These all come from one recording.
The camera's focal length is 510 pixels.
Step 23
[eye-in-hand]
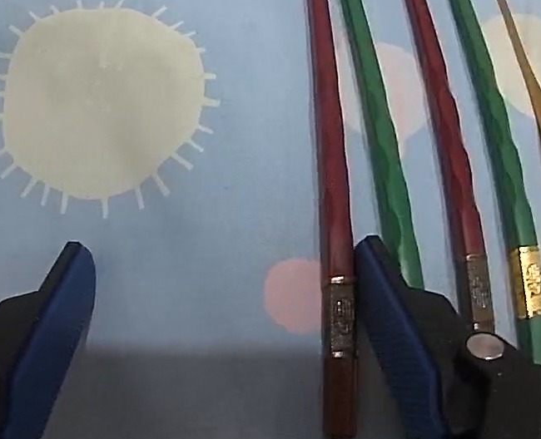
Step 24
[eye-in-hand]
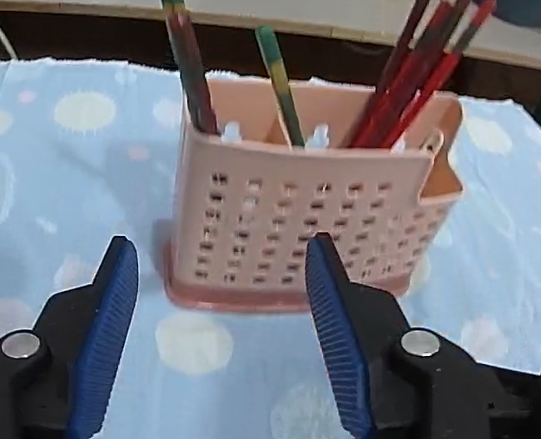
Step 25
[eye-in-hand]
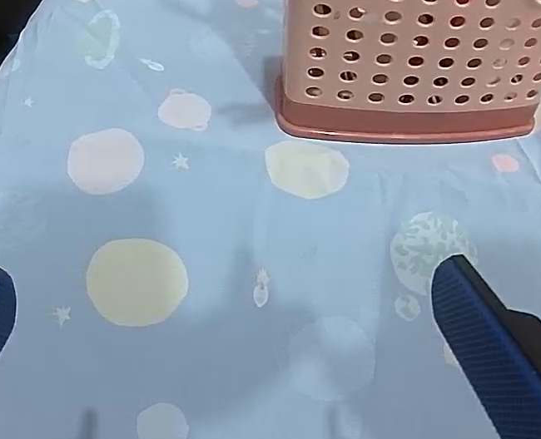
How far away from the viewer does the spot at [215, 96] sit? Maybe 13.2 inches.
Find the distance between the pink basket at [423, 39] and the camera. Roughly 10.4 inches.
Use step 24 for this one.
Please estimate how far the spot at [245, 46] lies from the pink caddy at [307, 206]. roughly 19.1 inches
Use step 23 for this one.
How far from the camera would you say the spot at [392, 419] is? Roughly 4.6 inches.
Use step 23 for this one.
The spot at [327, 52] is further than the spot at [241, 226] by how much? By about 0.8 inches.
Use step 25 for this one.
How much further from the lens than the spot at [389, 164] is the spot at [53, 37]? Just about 2.7 inches.
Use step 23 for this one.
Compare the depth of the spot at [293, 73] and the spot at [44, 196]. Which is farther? the spot at [293, 73]
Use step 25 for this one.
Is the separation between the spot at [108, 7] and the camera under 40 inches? Yes.
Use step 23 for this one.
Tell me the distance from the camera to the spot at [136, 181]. Its depth is about 5.1 inches.
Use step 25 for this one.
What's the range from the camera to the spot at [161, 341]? That's 9.6 inches.
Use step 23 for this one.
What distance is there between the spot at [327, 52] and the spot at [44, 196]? About 3.7 inches apart.
